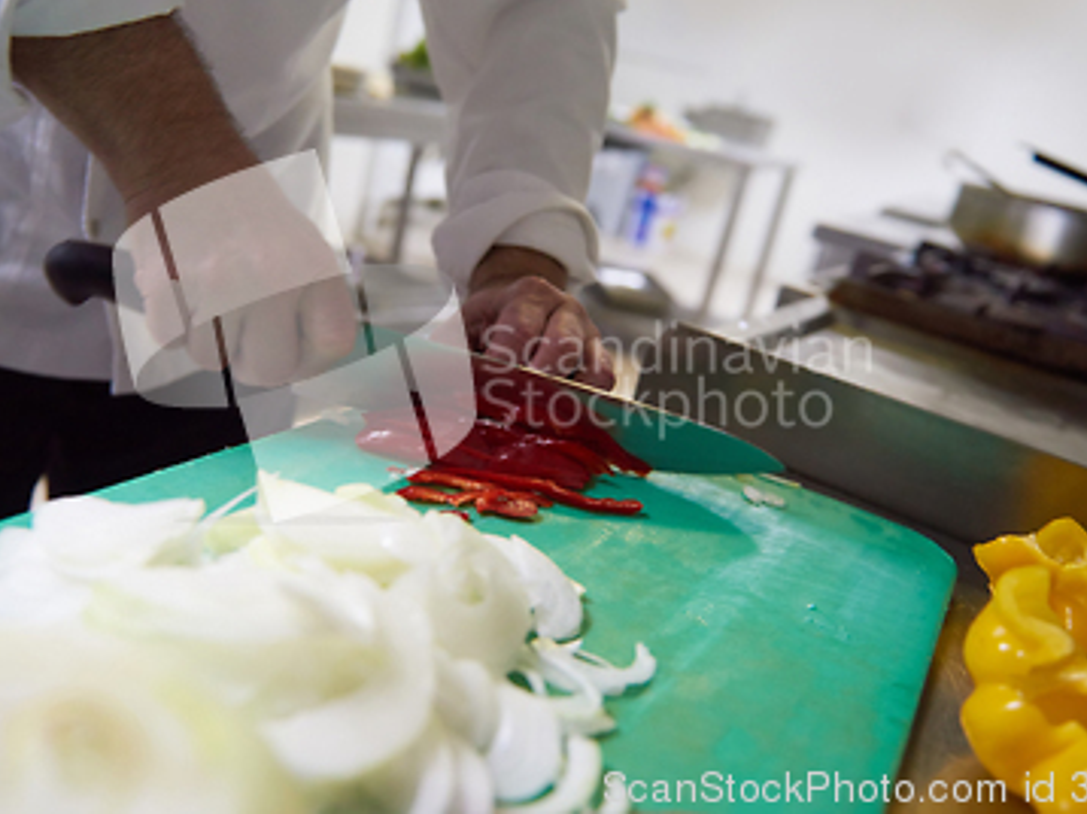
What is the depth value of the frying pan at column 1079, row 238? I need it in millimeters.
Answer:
Depth: 1049 millimeters.
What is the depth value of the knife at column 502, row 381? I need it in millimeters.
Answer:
Depth: 564 millimeters.
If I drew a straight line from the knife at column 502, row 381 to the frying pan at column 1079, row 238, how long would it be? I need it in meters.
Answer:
Just about 0.717 meters.
